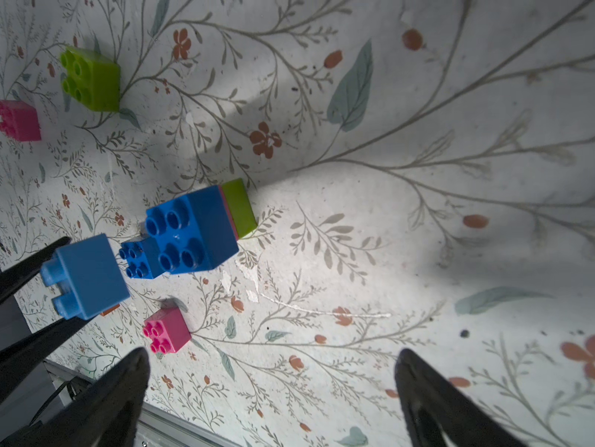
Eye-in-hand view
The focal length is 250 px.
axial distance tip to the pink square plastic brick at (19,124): 20.2 centimeters
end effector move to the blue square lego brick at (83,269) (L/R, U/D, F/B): 8.6 centimeters to the left, 2.0 centimeters up, 2.6 centimeters forward
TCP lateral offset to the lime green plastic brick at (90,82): 12.9 centimeters to the left
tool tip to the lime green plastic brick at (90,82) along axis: 12.9 centimeters
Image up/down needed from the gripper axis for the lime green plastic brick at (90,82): up
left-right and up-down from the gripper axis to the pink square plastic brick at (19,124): 26.3 centimeters to the left, 5.4 centimeters up
